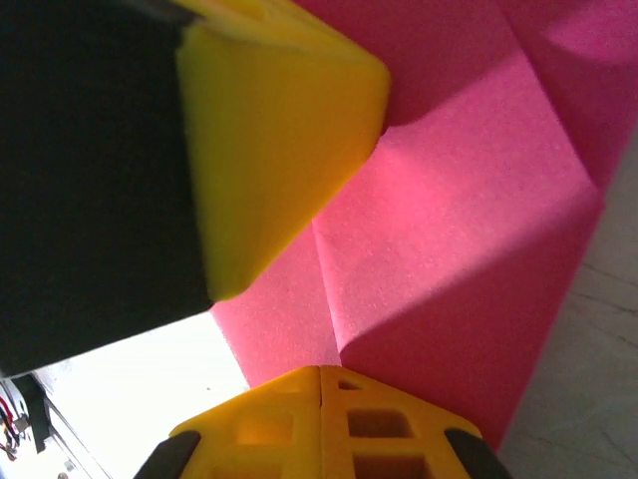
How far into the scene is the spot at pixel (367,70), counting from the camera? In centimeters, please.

~5.3 cm

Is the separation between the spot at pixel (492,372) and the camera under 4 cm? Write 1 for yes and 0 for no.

0

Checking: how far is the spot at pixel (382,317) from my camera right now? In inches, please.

~3.0 in

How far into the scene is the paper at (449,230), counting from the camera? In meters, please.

~0.063 m

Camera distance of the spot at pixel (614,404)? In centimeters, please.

~6.0 cm

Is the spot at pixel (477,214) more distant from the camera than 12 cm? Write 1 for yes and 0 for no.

0

